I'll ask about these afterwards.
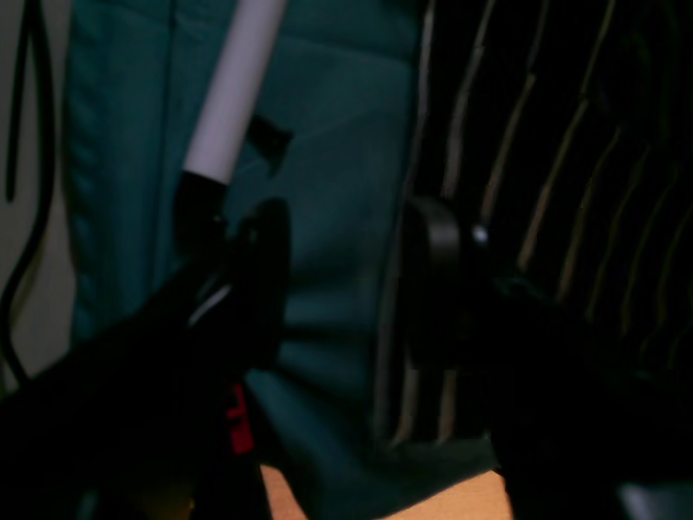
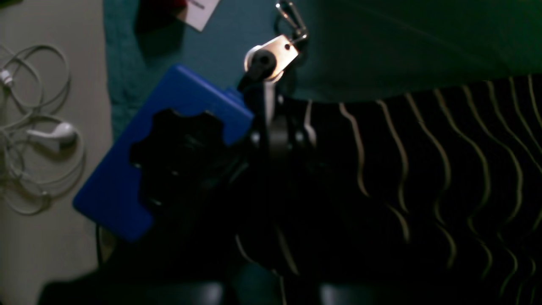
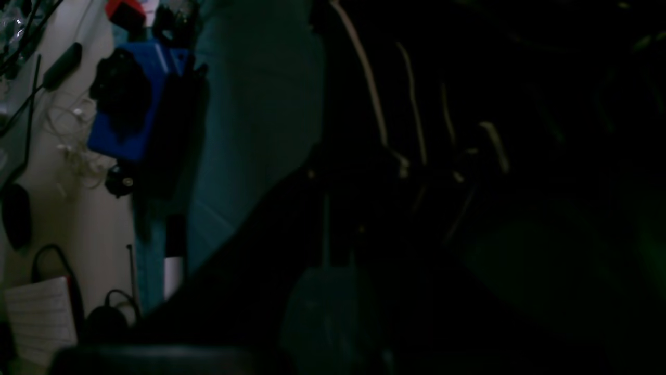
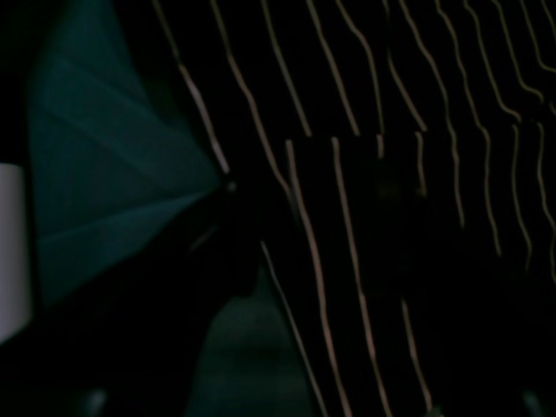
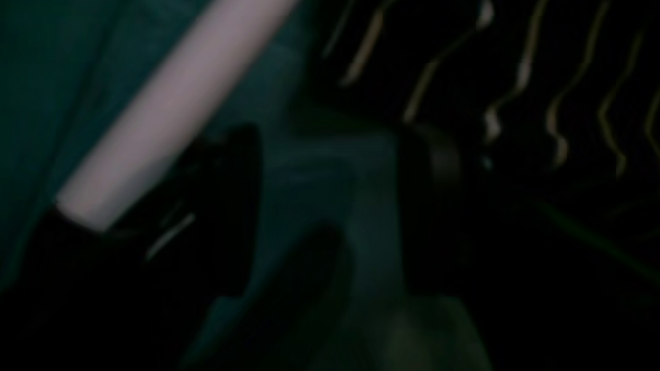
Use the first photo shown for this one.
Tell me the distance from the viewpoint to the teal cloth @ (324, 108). It's 16.7 cm away.
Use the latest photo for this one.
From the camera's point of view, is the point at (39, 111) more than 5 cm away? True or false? True.
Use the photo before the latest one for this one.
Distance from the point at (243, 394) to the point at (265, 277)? My estimate is 6.3 cm.
